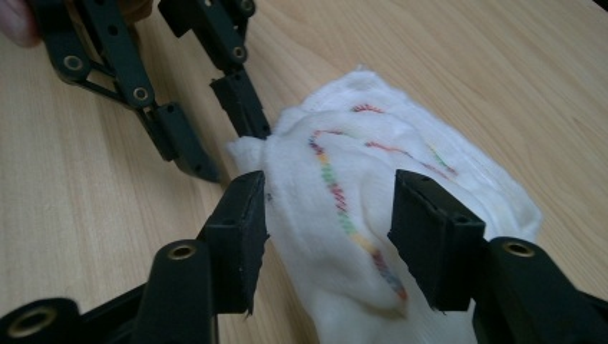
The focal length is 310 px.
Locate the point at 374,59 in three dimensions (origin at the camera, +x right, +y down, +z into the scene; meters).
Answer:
(0.054, -0.085, 0.235)

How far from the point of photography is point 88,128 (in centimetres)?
16.8

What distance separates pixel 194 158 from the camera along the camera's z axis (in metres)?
0.136

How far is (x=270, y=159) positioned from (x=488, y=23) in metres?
0.279

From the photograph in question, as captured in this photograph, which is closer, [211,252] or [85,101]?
[211,252]

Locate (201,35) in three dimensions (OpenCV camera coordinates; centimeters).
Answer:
(-5.0, -6.7, 15.2)

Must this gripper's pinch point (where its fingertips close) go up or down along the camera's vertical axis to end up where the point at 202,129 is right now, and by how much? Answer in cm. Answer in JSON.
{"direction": "up", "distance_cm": 3.1}

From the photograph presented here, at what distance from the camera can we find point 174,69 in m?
0.198

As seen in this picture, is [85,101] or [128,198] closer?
[128,198]

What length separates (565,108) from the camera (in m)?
0.246

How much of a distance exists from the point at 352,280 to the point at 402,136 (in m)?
0.099

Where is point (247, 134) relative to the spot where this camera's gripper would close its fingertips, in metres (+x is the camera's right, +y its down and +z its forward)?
(-0.037, -0.025, 0.043)

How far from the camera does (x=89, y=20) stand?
0.363 feet

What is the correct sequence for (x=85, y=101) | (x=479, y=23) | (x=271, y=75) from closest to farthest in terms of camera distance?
(x=85, y=101) < (x=271, y=75) < (x=479, y=23)

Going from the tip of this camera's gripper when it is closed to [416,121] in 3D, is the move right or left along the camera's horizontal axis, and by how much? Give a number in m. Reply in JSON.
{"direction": "right", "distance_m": 0.062}

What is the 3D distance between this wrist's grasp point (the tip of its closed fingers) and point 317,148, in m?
0.031

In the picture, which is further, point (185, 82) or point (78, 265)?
point (185, 82)

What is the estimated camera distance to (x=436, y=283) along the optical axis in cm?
7.3

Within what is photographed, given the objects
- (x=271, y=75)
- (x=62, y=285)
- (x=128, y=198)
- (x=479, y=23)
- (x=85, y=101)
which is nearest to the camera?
(x=62, y=285)

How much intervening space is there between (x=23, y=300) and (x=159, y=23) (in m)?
0.180

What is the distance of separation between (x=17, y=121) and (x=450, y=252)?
21.0 centimetres

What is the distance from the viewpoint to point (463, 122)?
218 millimetres

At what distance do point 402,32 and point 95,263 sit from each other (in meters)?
0.263

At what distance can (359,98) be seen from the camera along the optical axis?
0.202 meters

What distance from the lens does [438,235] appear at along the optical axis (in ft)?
0.237

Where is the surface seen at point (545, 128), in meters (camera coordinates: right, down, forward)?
(0.180, -0.032, 0.230)

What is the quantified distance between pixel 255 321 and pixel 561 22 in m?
0.397
